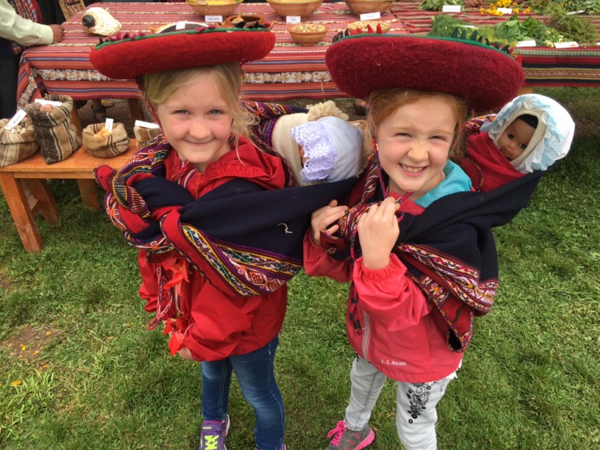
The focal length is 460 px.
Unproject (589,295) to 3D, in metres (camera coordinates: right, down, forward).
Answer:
(1.78, 0.44, 2.86)

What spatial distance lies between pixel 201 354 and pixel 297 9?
10.9 feet

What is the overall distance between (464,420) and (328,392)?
2.16 feet

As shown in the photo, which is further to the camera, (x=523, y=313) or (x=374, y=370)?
(x=523, y=313)

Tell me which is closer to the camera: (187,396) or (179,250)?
(179,250)

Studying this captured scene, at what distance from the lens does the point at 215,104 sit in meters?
1.30

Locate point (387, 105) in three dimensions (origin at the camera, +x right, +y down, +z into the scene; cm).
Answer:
(22, -30, 118)

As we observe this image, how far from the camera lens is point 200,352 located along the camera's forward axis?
143 cm

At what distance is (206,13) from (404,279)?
11.4 ft

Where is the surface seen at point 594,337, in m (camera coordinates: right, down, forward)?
(1.66, 0.63, 2.61)

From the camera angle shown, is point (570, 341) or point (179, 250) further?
point (570, 341)

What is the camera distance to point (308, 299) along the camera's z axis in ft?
9.47

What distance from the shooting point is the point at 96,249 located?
3296 mm

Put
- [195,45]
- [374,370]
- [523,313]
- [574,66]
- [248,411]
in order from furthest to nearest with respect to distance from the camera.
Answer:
[574,66]
[523,313]
[248,411]
[374,370]
[195,45]

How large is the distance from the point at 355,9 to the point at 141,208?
3440 millimetres

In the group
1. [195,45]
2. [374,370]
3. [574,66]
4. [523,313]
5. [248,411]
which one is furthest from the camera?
[574,66]

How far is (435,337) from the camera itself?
1.41 m

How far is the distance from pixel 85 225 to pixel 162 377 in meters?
1.68

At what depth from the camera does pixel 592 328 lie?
2.66 meters

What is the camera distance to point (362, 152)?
1.40 m

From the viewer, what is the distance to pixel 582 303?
111 inches

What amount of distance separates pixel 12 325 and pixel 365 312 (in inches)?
91.6

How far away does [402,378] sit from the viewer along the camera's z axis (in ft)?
4.71
